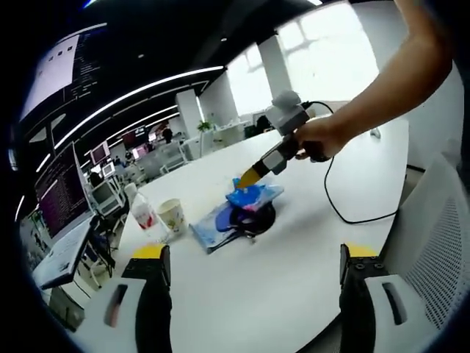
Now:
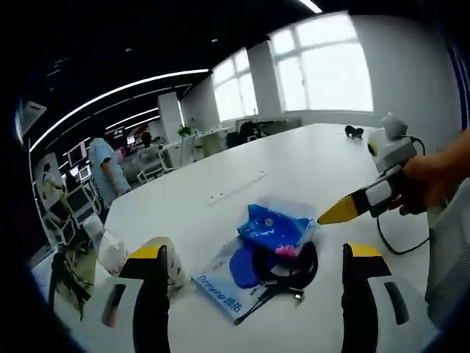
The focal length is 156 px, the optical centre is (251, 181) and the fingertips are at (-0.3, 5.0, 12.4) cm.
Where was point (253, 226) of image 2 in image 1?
[237, 193]
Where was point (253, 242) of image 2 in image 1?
[233, 203]
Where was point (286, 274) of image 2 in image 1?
[247, 222]
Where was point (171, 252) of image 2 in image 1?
[178, 207]
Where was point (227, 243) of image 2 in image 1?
[219, 205]
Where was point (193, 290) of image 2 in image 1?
[189, 235]
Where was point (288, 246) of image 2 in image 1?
[251, 204]
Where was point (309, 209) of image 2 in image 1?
[269, 180]
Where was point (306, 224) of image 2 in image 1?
[263, 189]
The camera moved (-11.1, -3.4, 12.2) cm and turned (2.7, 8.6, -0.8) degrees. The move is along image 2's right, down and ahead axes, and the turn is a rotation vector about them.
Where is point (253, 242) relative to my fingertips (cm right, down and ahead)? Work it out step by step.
In image 1: (233, 203)
Lens distortion: small
Without the rotation = (233, 203) rotated by (-2.7, -8.6, 0.8) degrees = (208, 211)
Disparity in x = 208 − 253 = -45 px
Pixels from centre = 208 − 251 = -43 px
Depth = (focal length × move right − pixels from centre × move ahead) / disparity = (156 × (-11.1) − (-43) × 12.2) / (-45) = (-1731.6 − (-524.6)) / (-45) = -1207 / (-45) = 26.8 cm
Right of the camera ≈ 0.4 cm
Down from the camera ≈ 10.9 cm
From the fingertips = (right, down, depth) − fingertips = (0.4, 10.9, 26.8) − (-0.3, 5.0, 12.4) = (0.7, 5.9, 14.4) cm
Is that point where the fingertips would close? no
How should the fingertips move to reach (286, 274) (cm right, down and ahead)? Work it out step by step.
In image 1: (247, 222)
Lens distortion: too large to triangulate
Estimated depth ≈ 20.5 cm
Right of the camera ≈ 5.3 cm
Down from the camera ≈ 14.3 cm
From the fingertips = (right, down, depth) − fingertips = (5.3, 14.3, 20.5) − (-0.3, 5.0, 12.4) = (5.6, 9.3, 8.1) cm
Is that point where the fingertips would close? no
